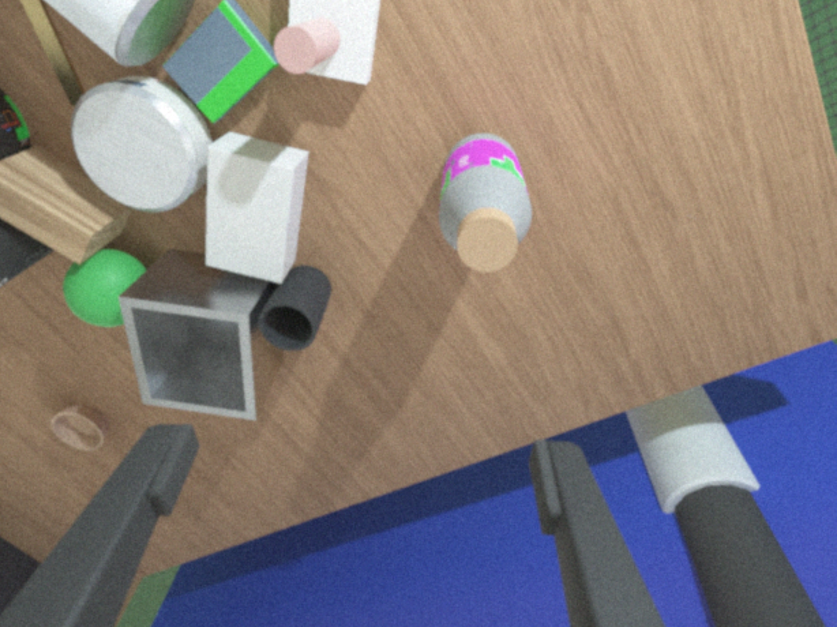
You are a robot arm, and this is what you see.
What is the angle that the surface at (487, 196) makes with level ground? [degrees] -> approximately 62°
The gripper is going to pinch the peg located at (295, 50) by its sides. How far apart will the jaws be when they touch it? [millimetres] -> approximately 21 millimeters
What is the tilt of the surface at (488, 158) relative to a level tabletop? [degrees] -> approximately 90°
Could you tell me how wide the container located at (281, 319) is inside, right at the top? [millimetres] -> approximately 37 millimeters
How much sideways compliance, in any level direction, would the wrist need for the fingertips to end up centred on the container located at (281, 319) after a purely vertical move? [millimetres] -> approximately 162 millimeters
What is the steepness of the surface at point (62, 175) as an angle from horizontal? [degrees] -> approximately 90°
